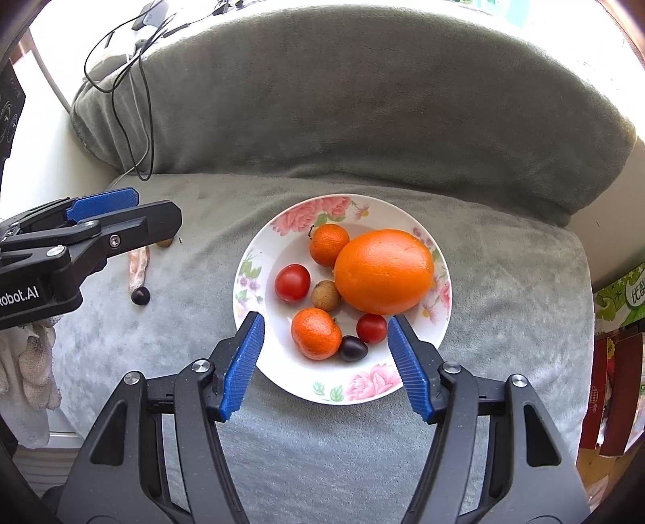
the large orange seen at (383, 271) span across (cm) = 7
